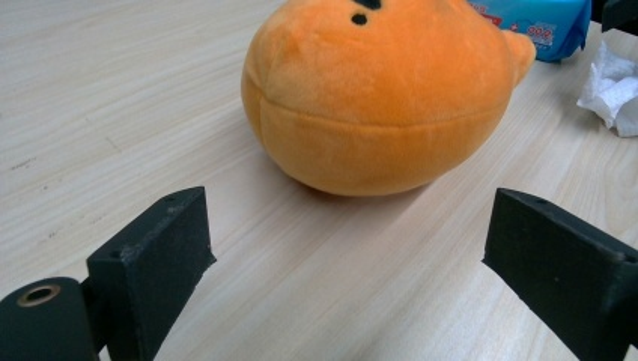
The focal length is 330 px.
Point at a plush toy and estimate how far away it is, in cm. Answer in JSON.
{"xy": [376, 97], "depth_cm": 11.9}
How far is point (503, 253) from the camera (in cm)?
9.0
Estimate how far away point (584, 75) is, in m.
0.319
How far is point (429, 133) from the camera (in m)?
0.128
